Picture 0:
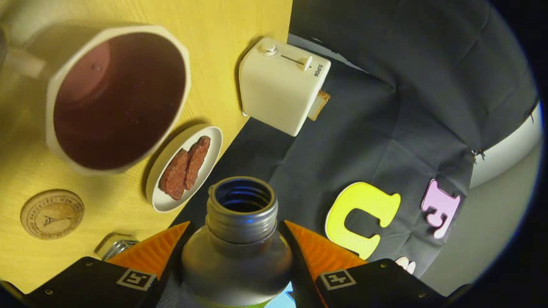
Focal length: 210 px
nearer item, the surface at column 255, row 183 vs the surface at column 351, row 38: surface at column 255, row 183
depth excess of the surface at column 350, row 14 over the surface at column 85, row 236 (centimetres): 41.0
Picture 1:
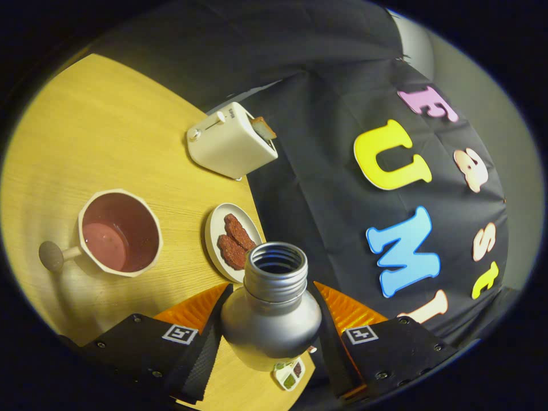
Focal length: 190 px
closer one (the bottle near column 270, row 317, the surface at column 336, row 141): bottle near column 270, row 317
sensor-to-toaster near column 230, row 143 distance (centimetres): 41.2
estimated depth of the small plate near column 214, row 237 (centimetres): 35.7
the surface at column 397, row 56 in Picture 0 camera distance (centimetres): 68.4
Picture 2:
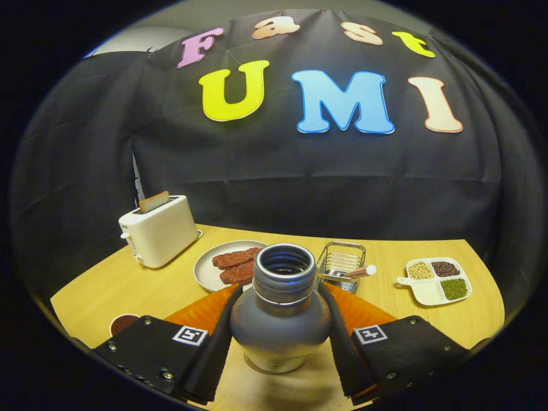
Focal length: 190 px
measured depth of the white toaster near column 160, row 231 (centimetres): 45.8
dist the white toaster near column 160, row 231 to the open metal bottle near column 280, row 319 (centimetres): 49.8
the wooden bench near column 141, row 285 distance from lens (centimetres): 36.8
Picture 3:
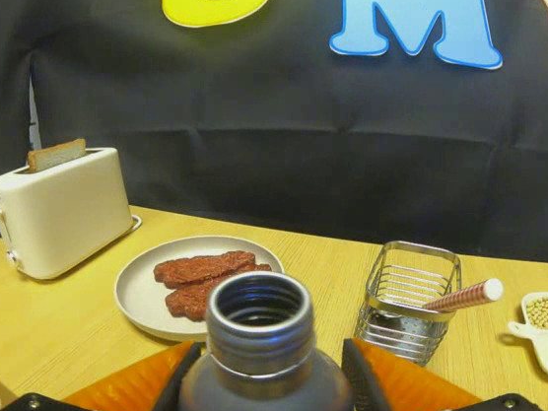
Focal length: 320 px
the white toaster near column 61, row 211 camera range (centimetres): 41.3
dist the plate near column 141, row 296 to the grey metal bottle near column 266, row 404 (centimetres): 31.0
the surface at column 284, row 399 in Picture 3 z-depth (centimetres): 8.3
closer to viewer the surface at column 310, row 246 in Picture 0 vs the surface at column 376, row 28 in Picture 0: surface at column 310, row 246 in Picture 0
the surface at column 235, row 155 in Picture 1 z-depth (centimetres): 46.8
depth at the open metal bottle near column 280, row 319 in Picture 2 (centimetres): 8.2
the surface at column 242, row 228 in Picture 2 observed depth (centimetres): 77.2
